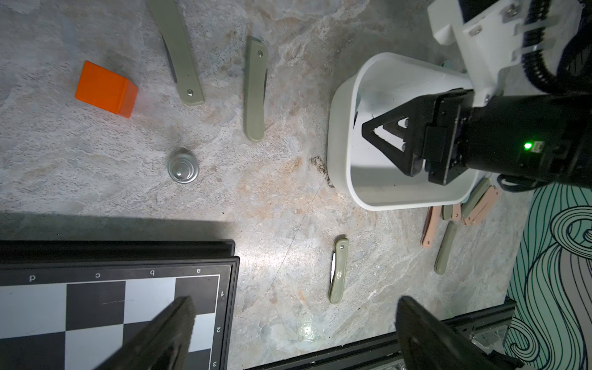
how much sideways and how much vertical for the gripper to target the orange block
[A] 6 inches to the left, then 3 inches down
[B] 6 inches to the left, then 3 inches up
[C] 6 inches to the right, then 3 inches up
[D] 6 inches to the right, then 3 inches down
B
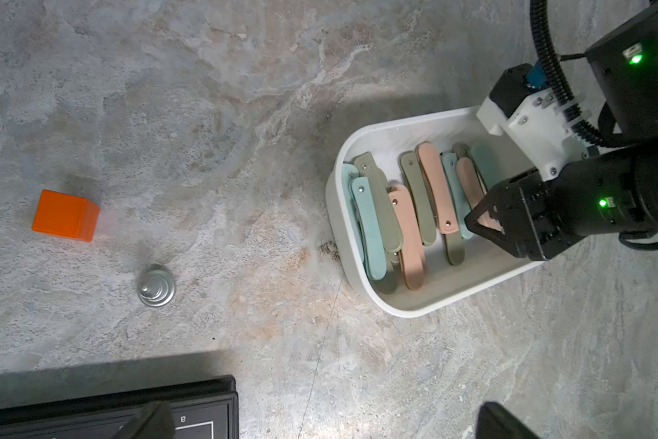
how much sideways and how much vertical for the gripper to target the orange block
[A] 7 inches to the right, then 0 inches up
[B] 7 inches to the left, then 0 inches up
B
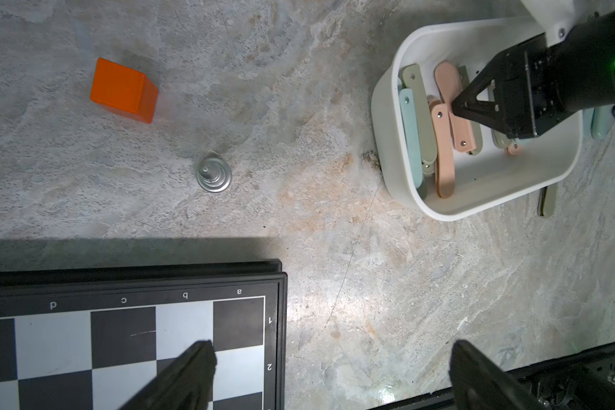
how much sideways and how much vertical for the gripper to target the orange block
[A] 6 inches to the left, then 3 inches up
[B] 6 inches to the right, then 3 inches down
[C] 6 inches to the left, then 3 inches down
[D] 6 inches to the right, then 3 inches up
A
